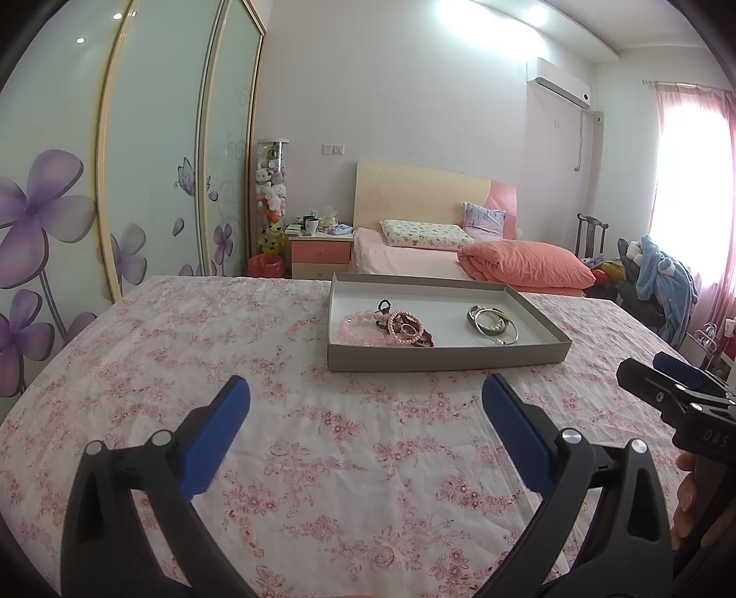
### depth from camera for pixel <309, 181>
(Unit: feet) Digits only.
7.1

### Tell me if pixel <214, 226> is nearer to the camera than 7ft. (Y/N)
Y

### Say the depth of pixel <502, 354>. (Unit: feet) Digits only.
1.0

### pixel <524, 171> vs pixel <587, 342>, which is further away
pixel <524, 171>

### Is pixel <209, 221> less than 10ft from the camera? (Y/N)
Y

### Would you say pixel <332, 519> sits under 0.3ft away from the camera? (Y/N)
N

